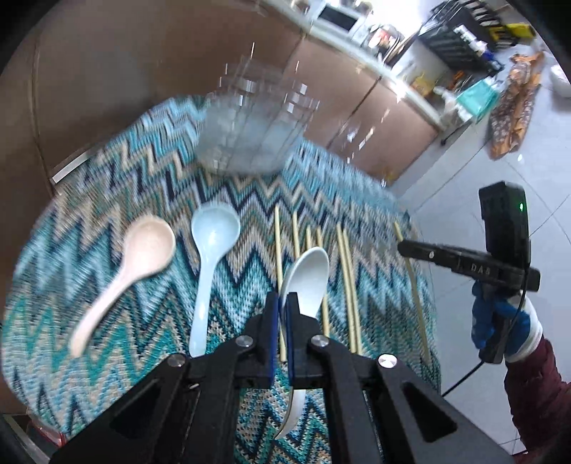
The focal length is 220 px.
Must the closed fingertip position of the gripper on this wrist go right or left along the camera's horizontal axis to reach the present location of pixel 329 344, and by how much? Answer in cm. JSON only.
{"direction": "right", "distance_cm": 1.9}

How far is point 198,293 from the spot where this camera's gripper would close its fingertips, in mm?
88

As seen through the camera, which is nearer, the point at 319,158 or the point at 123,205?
the point at 123,205

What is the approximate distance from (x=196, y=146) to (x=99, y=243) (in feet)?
0.682

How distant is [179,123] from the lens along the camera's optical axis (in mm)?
308

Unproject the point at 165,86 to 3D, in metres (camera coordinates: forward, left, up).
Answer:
(0.324, 0.245, 0.320)

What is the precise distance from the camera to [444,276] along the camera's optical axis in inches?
28.05

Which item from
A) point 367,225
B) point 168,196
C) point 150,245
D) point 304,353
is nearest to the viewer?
point 304,353

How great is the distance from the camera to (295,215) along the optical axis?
0.300 meters

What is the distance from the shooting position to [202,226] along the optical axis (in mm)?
211

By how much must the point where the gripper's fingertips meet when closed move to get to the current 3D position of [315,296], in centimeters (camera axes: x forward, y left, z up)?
(3.0, -2.5, -0.7)

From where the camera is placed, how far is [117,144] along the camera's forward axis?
8.78 inches

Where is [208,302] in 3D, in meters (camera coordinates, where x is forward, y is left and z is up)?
(0.175, 0.064, -0.054)

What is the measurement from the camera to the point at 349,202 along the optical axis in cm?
39.9

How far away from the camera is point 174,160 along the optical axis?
0.258 m

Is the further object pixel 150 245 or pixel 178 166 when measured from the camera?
pixel 178 166

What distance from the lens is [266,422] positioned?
5.54 inches

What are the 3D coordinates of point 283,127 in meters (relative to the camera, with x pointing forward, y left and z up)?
(0.257, -0.001, 0.146)

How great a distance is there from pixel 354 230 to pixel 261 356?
31.0cm

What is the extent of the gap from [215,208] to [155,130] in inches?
7.80

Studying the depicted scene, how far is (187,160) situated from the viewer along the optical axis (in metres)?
0.270

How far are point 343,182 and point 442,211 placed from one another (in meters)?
0.839

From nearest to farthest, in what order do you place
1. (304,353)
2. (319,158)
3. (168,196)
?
(304,353), (168,196), (319,158)

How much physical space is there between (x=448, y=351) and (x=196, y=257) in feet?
2.819

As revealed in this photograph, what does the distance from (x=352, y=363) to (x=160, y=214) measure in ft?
0.725

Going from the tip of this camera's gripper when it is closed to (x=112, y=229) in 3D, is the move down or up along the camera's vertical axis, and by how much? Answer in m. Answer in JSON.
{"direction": "up", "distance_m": 0.046}

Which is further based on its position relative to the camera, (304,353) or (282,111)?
(282,111)
